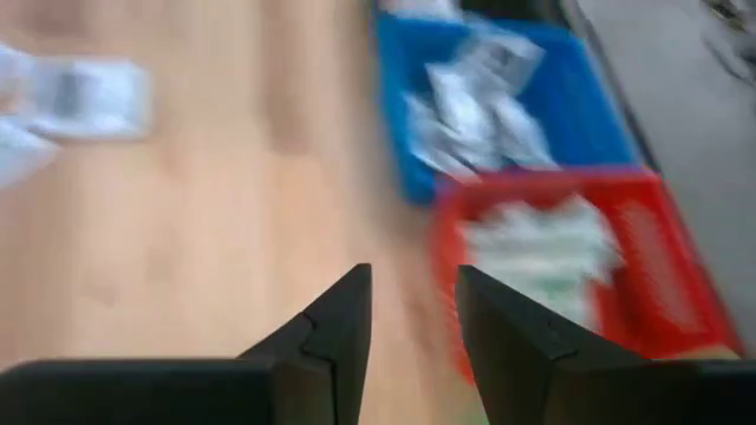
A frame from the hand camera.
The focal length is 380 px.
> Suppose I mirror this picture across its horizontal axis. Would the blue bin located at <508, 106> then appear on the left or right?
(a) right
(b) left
(a) right
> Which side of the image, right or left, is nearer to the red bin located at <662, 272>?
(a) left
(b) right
(b) right
